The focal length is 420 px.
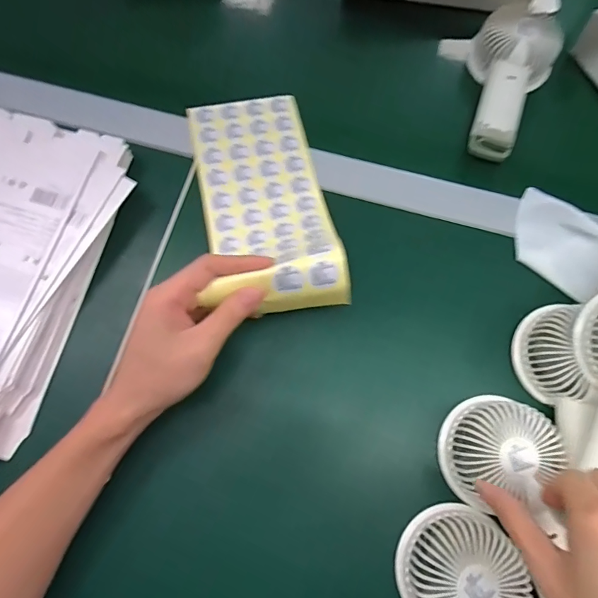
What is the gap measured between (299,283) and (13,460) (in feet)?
0.916

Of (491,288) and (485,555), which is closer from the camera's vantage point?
(485,555)

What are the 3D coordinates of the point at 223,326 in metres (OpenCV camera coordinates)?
(-0.054, 0.020, 0.300)

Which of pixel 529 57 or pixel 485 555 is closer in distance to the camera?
pixel 485 555

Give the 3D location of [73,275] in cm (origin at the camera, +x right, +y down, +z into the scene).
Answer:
(-19.7, -2.1, 36.6)

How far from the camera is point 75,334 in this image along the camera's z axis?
373 millimetres

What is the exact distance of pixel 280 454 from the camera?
38.5 cm

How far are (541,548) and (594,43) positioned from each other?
48.6cm

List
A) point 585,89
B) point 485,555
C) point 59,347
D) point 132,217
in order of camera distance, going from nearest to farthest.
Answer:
point 485,555, point 59,347, point 132,217, point 585,89

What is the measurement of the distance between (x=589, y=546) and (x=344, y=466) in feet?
0.717

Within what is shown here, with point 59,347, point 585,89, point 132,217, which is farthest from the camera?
point 585,89

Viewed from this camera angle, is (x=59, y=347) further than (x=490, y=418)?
Yes

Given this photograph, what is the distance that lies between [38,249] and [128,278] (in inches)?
2.97

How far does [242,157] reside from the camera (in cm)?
41.7

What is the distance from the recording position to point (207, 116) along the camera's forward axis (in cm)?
42.6

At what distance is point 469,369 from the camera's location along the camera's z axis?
410 millimetres

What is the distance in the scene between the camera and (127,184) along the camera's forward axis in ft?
1.229

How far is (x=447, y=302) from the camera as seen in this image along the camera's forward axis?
1.384ft

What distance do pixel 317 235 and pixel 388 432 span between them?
0.204m

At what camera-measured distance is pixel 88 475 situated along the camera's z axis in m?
0.296

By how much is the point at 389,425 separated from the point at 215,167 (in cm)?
30.6

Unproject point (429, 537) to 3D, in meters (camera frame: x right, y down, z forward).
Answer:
(0.098, 0.180, 0.313)

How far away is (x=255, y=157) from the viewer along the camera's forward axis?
419 millimetres
